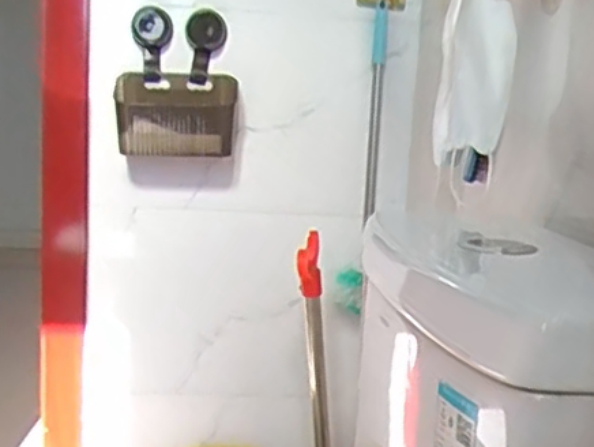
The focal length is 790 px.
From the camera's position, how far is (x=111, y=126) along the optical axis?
121.0 centimetres

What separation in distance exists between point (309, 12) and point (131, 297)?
52.6 cm

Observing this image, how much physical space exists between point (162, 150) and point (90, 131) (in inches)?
4.35

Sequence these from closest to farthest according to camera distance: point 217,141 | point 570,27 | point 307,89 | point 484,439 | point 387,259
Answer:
point 484,439 → point 387,259 → point 570,27 → point 217,141 → point 307,89

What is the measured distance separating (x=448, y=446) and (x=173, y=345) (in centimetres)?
87.0

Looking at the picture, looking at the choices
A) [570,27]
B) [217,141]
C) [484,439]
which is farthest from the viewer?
[217,141]

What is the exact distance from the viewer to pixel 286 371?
4.345 ft

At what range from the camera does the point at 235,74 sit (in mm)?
1194

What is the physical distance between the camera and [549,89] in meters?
0.79

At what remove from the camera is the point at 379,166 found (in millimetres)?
1239

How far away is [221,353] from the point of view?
1.30 m

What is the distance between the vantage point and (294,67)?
124.9cm

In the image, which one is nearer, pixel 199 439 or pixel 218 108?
pixel 218 108

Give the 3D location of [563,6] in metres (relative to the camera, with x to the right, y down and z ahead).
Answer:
(0.255, -0.208, 0.763)

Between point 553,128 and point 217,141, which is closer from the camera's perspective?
point 553,128

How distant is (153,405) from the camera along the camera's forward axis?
1268mm

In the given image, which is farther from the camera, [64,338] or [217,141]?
[64,338]

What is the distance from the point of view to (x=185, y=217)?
4.164ft

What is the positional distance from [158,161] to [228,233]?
175 millimetres

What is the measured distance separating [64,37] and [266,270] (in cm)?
46.9

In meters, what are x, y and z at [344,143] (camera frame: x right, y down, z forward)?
(0.076, -0.129, 1.281)

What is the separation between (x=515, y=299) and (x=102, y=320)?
671mm

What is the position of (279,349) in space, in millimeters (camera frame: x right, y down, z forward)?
(-28, 210, 1318)
